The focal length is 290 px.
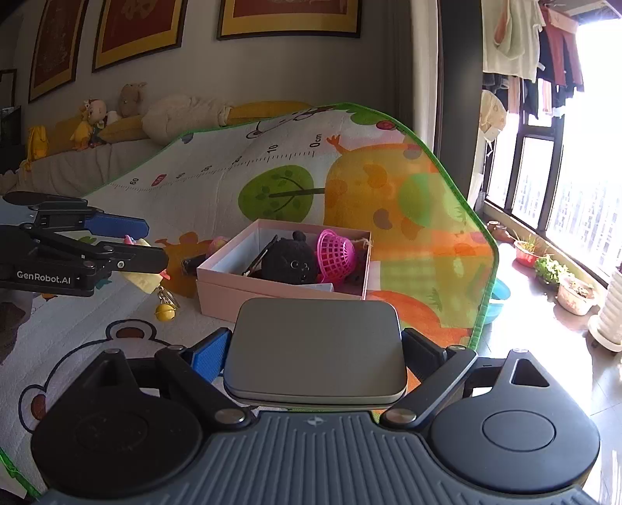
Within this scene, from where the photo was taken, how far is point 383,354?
0.118 metres

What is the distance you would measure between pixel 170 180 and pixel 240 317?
74.3cm

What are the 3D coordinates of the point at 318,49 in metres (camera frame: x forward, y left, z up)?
(1.099, -0.016, 0.989)

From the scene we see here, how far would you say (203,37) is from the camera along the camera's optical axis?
1069 mm

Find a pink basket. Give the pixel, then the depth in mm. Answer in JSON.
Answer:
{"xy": [336, 256], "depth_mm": 388}

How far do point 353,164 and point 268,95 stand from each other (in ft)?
3.086

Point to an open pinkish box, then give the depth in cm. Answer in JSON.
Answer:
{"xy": [233, 289], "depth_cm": 32.4}

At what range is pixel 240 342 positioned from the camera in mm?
122

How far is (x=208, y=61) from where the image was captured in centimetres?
112.7

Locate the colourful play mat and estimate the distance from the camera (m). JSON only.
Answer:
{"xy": [117, 342], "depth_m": 0.283}

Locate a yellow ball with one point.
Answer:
(165, 309)

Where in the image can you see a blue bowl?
[500,293]

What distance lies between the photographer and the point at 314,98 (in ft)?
3.931

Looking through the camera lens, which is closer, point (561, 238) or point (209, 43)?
point (209, 43)

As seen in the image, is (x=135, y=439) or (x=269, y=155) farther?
(x=269, y=155)

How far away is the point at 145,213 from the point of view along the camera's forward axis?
2.188 ft

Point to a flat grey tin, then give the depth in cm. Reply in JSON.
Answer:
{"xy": [315, 330], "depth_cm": 12.9}

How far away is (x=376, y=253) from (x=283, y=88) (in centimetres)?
108.0

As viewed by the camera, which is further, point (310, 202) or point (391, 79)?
point (391, 79)

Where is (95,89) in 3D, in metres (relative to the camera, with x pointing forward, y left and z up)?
(1.151, 1.343, 1.047)

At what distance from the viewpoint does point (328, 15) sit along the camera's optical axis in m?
0.999

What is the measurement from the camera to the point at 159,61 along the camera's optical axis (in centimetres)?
111.6

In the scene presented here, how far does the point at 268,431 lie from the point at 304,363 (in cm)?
6.4
